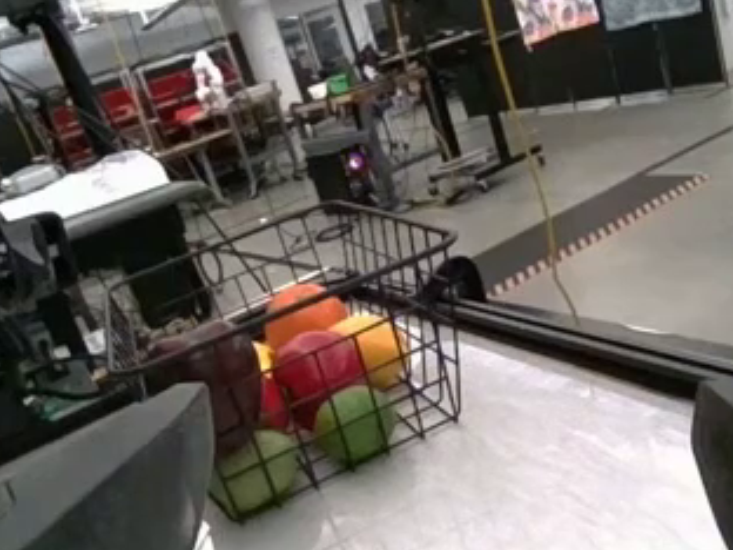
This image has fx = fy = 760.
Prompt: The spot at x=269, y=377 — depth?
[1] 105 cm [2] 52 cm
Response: [2] 52 cm

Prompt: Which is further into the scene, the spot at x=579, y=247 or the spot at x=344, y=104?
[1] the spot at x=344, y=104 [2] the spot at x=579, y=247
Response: [1] the spot at x=344, y=104

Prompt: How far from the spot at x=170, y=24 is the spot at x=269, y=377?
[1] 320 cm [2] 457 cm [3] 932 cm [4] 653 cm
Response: [2] 457 cm

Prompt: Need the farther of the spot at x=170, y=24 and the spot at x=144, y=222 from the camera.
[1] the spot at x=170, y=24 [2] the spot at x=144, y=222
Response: [1] the spot at x=170, y=24

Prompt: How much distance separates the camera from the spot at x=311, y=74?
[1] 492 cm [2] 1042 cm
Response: [1] 492 cm

